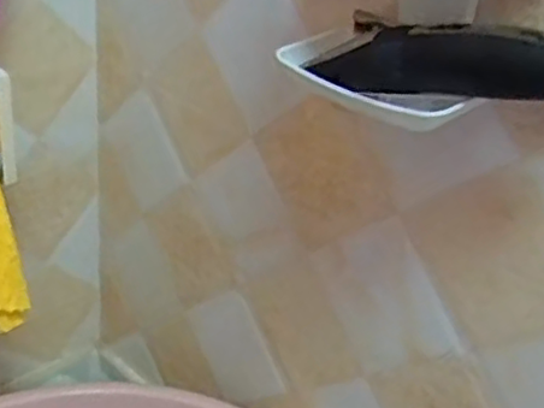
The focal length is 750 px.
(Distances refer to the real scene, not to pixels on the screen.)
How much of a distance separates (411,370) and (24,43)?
457 mm

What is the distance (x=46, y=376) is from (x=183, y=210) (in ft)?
1.039

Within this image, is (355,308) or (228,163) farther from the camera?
(228,163)

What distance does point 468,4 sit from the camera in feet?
1.447

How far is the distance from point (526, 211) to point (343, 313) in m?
0.194

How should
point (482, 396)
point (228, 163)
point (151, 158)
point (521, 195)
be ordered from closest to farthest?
point (521, 195) → point (482, 396) → point (228, 163) → point (151, 158)

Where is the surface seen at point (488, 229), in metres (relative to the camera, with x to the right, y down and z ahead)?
(0.135, 0.015, 0.479)

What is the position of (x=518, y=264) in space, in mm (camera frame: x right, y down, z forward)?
(151, 37, 472)

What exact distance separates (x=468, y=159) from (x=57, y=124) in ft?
1.496

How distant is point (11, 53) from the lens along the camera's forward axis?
2.275ft

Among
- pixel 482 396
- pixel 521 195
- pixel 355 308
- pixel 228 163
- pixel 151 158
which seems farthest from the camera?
pixel 151 158

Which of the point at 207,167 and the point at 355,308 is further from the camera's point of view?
the point at 207,167

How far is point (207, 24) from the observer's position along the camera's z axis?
618 mm

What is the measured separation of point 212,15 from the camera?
612mm

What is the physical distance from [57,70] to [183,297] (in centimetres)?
26.3

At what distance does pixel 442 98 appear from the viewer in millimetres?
407

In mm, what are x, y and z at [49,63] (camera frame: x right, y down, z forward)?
(-221, -140, 728)

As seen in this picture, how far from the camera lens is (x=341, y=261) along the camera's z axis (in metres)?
0.589

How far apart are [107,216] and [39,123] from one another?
0.139 m

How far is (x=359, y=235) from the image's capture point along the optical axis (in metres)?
0.565

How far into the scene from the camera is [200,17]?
2.038 feet

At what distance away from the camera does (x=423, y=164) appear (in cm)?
49.5
